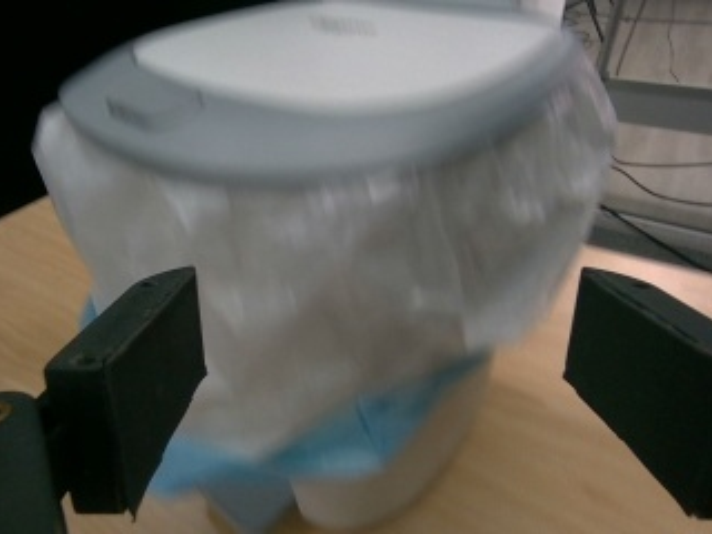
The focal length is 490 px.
Query: The surface at column 461, row 450 or the surface at column 110, row 154, which one's closer?
Result: the surface at column 110, row 154
Query: Find the distance between the surface at column 684, row 139 and the camera. Give it in centimetres.
Result: 209.0 cm
Query: The surface at column 684, row 139 to the surface at column 559, row 159, how far, in centimetres?
Result: 237.8 cm
